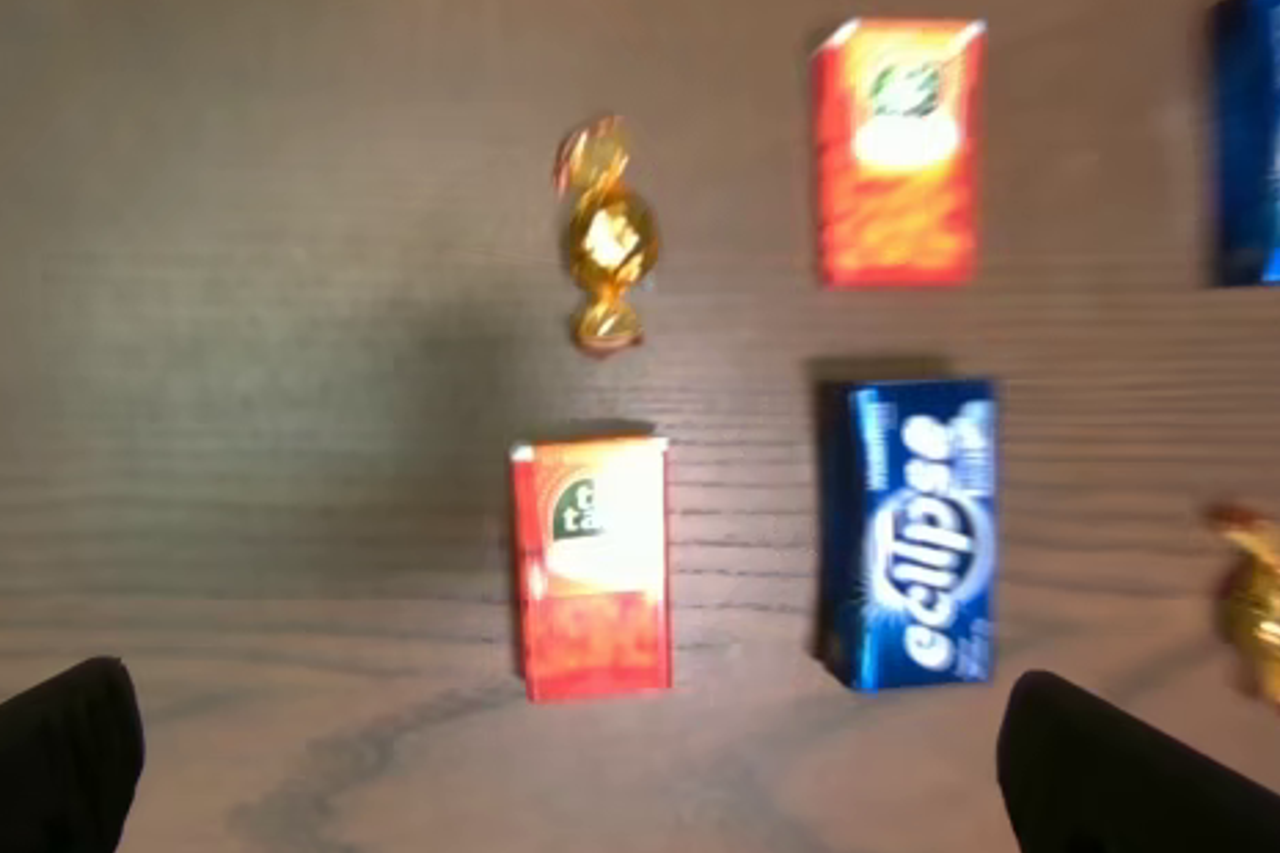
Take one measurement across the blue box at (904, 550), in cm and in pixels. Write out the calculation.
Physical size ≈ 7.3 cm
Endpoints: (904, 381), (904, 686)
Size in the image = 686 - 381 = 305 px
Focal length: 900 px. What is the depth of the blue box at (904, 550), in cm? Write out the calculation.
Depth = focal length · physical size / size in the image = 900 · 7.3 / 305 = 21.5 cm
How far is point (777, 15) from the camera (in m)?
0.226
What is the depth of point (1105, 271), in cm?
24.3
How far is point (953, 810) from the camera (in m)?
0.246
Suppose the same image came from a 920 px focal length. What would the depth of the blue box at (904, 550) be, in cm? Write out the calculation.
Depth = focal length · physical size / size in the image = 920 · 7.3 / 305 = 22.0 cm
